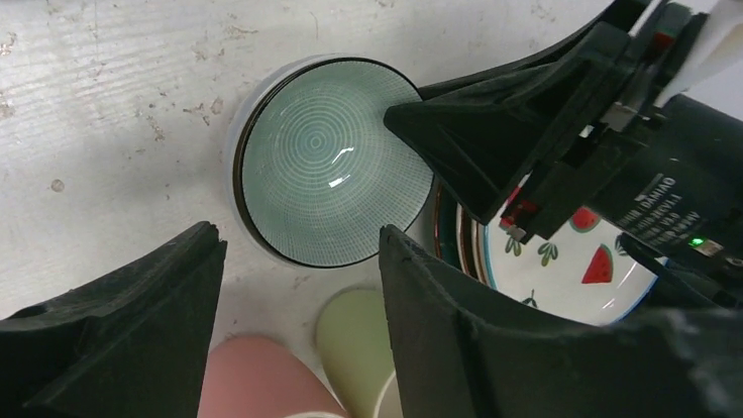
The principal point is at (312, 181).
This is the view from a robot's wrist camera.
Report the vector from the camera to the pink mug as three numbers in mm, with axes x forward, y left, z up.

(227, 27, -107)

